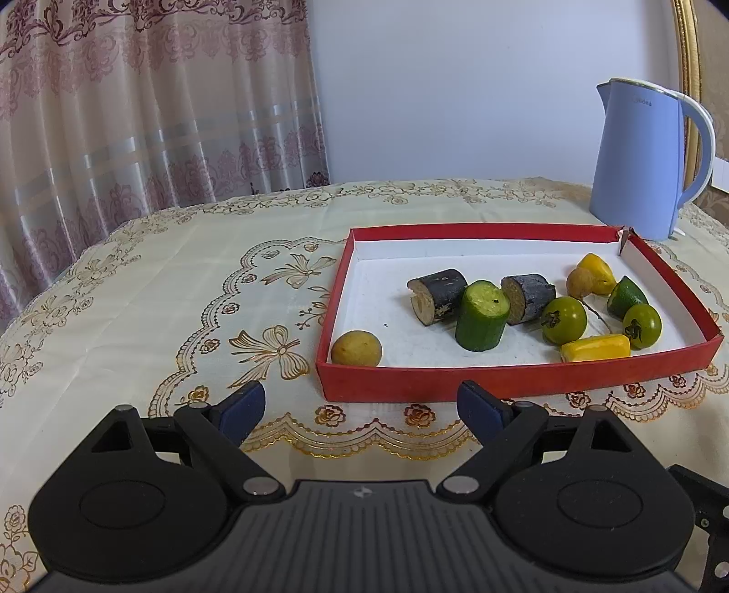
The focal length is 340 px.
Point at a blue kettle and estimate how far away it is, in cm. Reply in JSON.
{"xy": [639, 192], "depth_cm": 34.9}
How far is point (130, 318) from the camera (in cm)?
30.2
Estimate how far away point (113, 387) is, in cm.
22.0
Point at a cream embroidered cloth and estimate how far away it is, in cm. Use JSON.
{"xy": [191, 303], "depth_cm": 31.4}
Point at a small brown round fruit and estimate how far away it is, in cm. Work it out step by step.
Location: (355, 349)
Edges: (332, 347), (382, 349)
Span in the image = √((382 - 332)² + (349 - 347)²) = 50 px
Physical span ≈ 3.1 cm
Distance from the camera = focal length × physical span / span in the image = 340 × 3.1 / 50 = 21.1 cm
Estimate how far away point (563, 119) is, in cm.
87.0
